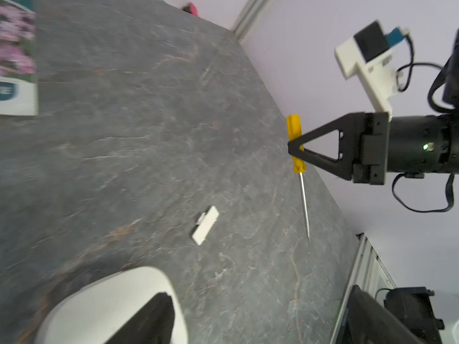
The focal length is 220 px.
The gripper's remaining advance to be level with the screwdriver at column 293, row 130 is 18 cm.
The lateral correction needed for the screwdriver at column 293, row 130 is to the right.
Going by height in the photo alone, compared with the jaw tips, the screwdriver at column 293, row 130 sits higher.
